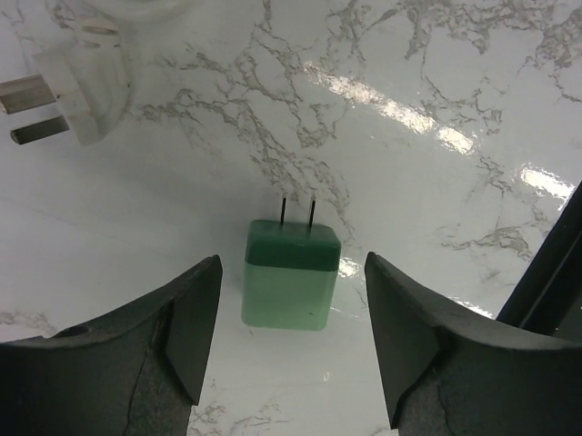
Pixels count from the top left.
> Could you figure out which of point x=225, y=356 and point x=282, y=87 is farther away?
point x=225, y=356
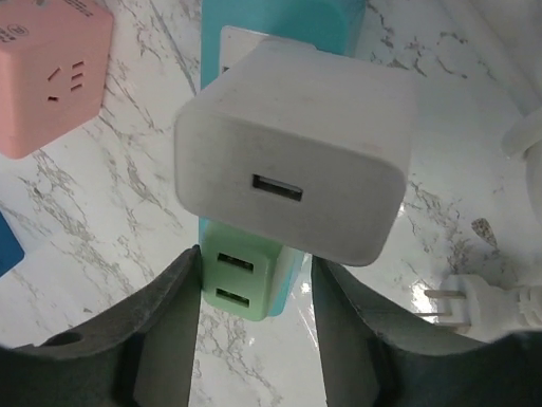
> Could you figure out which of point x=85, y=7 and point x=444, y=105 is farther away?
point x=85, y=7
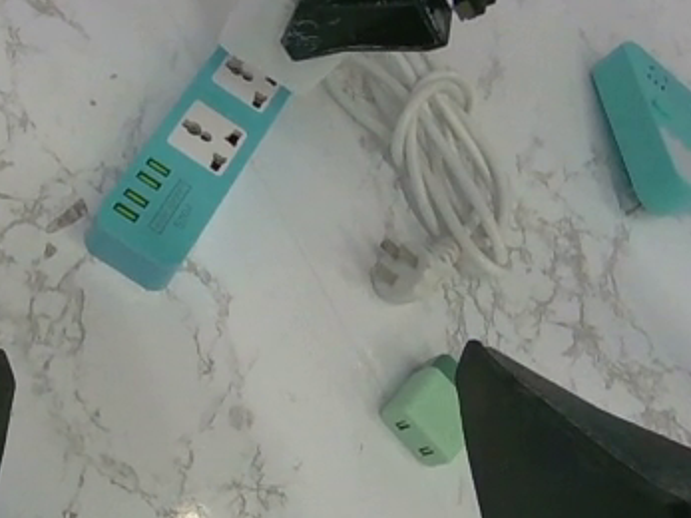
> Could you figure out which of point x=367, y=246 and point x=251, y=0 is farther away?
point x=367, y=246
